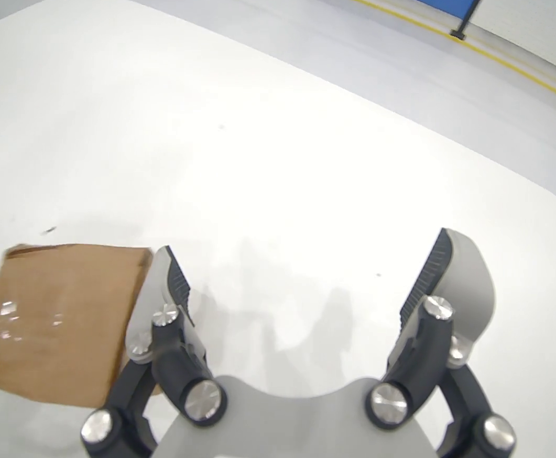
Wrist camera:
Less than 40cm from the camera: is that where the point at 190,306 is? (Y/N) Y.
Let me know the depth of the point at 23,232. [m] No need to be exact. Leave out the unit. 0.23
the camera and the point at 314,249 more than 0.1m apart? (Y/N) Y.
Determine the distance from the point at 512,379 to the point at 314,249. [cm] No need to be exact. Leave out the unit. 21
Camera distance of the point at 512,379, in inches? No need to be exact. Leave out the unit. 8
